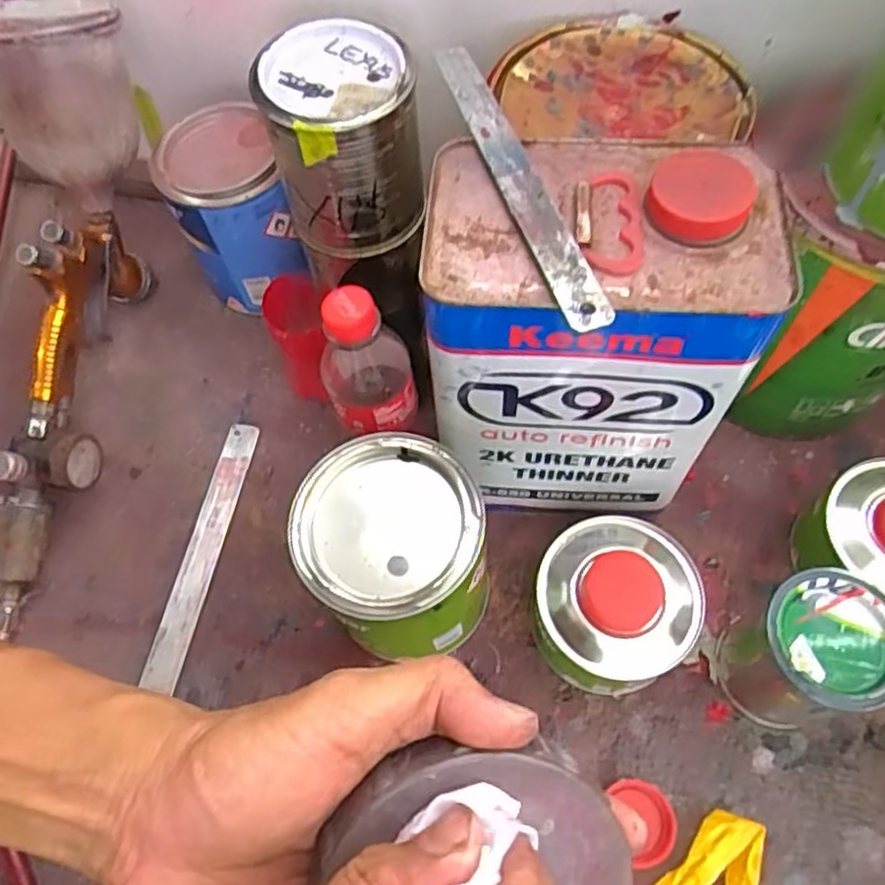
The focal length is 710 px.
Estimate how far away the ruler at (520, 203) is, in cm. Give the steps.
Edge pixels: (441, 49), (598, 329)
Physical size ≈ 15.6 cm
Apparent size = √((598 - 441)² + (329 - 49)²) = 321 px
Depth = focal length × physical size / apparent size = 710 × 15.6 / 321 = 34.5 cm
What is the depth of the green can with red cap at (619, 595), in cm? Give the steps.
Edge pixels: (619, 515), (619, 696)
Physical size ≈ 11.7 cm
Apparent size = 696 - 515 = 181 px
Depth = focal length × physical size / apparent size = 710 × 11.7 / 181 = 45.9 cm
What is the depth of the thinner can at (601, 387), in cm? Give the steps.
Edge pixels: (420, 286), (798, 286)
Physical size ≈ 22.4 cm
Apparent size = 798 - 420 = 378 px
Depth = focal length × physical size / apparent size = 710 × 22.4 / 378 = 42.1 cm
